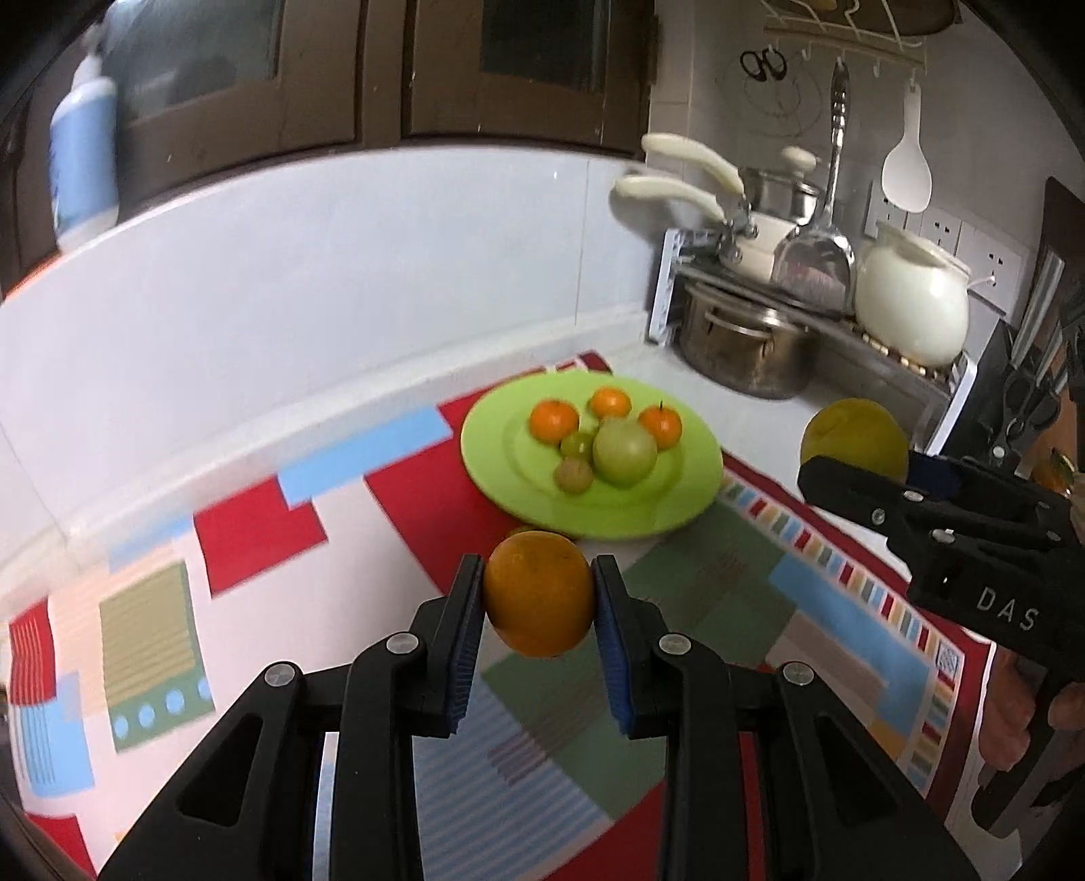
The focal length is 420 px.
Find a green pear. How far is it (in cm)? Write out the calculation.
Pixel: (624, 451)
Opposite edges: (607, 483), (639, 423)
Apparent size = sqrt((639 - 607)^2 + (483 - 423)^2) = 68 px
Actual size ≈ 5.0 cm
Distance from the camera = focal length * actual size / apparent size = 420 * 5.0 / 68 = 30.9 cm
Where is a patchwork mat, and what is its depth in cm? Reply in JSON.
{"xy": [713, 597], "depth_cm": 24.8}
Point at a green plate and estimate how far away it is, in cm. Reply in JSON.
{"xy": [685, 502], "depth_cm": 29.5}
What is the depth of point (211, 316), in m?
0.217
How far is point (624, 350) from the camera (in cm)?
53.0
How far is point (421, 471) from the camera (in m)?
0.328
